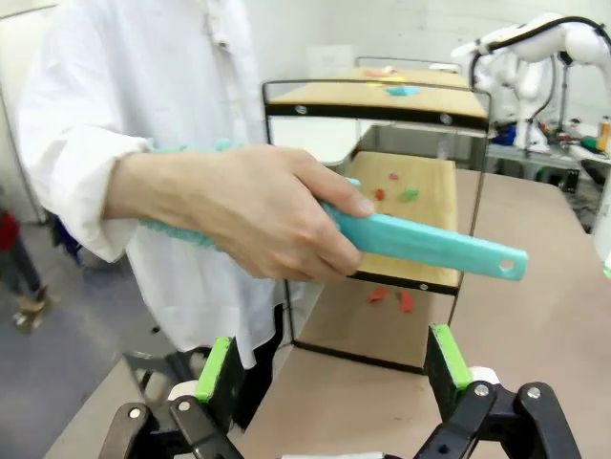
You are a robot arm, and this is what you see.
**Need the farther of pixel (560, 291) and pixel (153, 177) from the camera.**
pixel (560, 291)

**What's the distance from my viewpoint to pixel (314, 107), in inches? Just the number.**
12

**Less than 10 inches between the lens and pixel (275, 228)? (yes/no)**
yes

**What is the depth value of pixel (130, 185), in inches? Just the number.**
9

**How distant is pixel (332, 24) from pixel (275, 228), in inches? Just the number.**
125

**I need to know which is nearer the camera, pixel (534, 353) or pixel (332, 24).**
pixel (534, 353)

